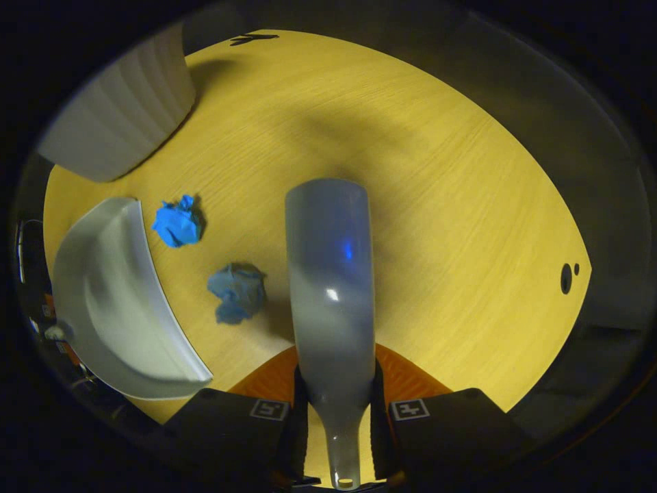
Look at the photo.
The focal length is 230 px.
Question: Depth to the spot at (328, 274), please.
a. 5.4 cm
b. 8.2 cm
c. 3.6 cm
Answer: b

Question: Depth to the spot at (194, 285), please.
a. 15.2 cm
b. 30.6 cm
c. 61.5 cm
Answer: a

Question: Depth to the spot at (461, 273), please.
a. 3.9 cm
b. 8.0 cm
c. 34.4 cm
d. 16.6 cm
Answer: d

Question: Depth to the spot at (148, 293), please.
a. 27.4 cm
b. 14.4 cm
Answer: b

Question: Depth to the spot at (295, 245), please.
a. 5.5 cm
b. 3.4 cm
c. 8.7 cm
Answer: c

